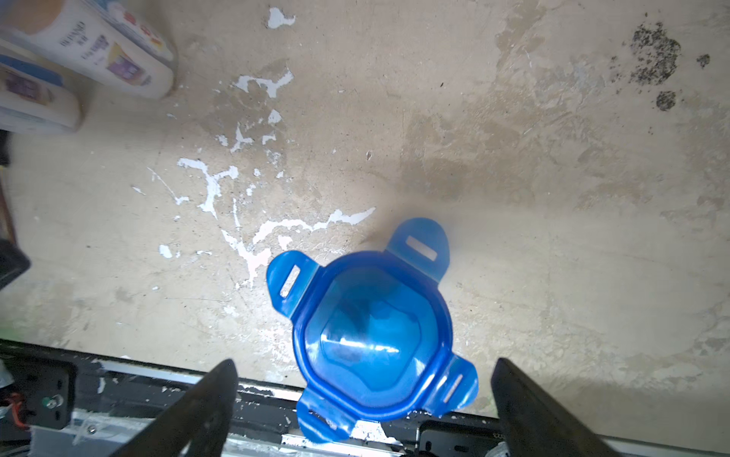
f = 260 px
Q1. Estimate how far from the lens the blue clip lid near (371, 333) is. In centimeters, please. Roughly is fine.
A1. 13 cm.

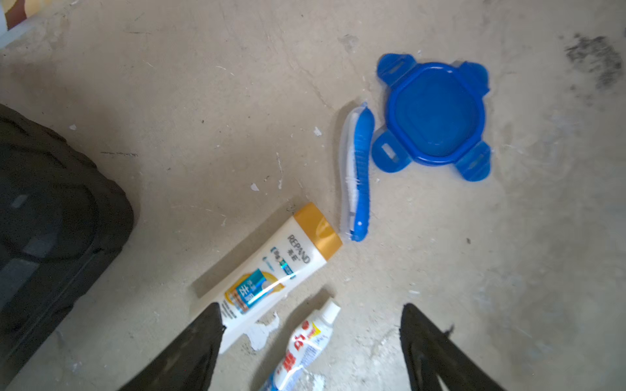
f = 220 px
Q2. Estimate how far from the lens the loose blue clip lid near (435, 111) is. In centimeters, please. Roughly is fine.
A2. 19 cm.

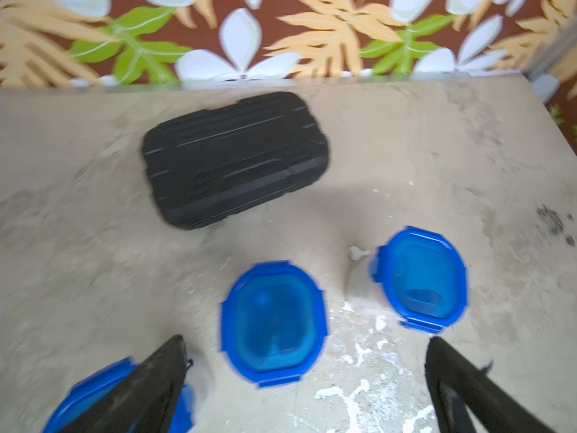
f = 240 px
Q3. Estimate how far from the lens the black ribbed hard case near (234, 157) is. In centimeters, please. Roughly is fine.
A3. 33 cm.

